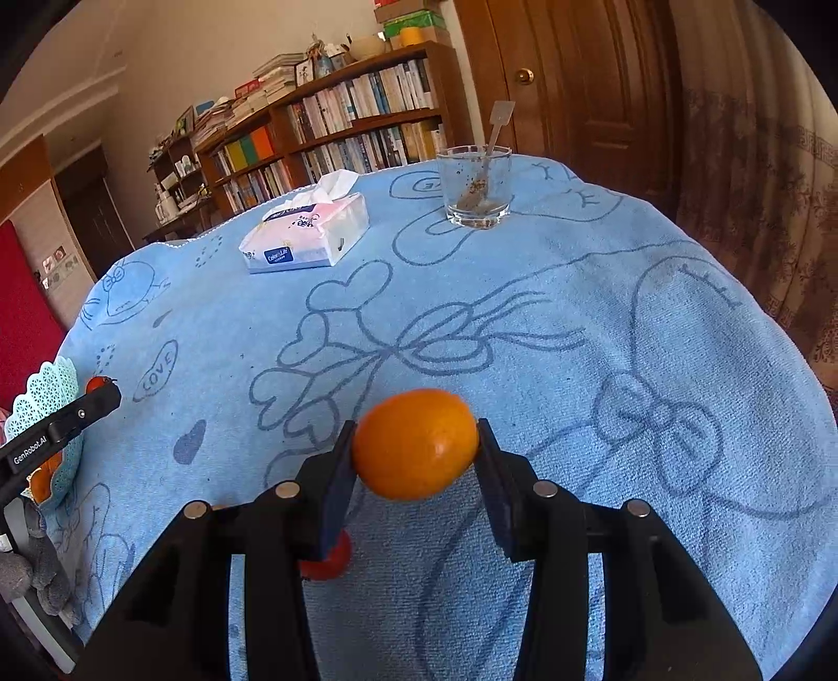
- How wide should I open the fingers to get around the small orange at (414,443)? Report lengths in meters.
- 0.040 m
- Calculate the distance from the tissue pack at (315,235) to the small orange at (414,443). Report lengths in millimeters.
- 241 mm
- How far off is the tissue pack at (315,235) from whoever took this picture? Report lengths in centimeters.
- 27.3 cm
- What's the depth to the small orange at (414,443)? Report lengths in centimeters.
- 9.2 cm
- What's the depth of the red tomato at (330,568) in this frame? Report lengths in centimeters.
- 10.0 cm
